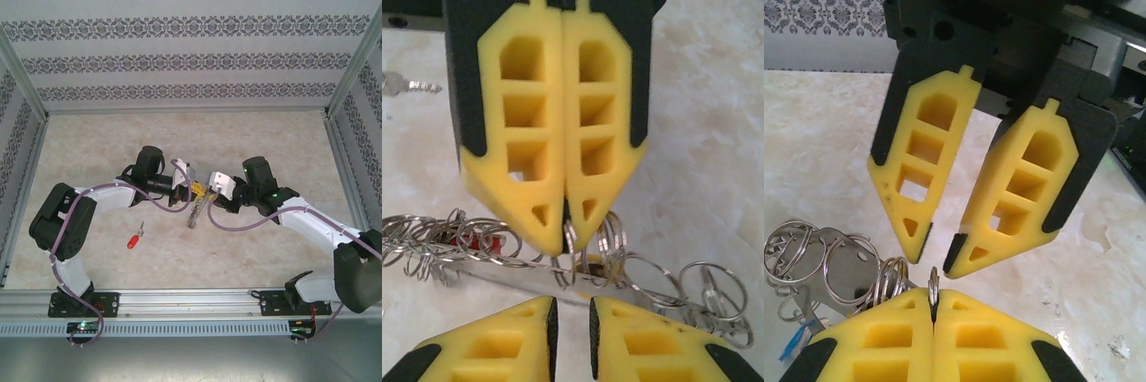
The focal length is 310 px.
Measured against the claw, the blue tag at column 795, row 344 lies left.
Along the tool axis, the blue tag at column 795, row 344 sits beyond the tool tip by 7 cm.
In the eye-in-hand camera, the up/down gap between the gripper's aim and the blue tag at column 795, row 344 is 11 cm down.
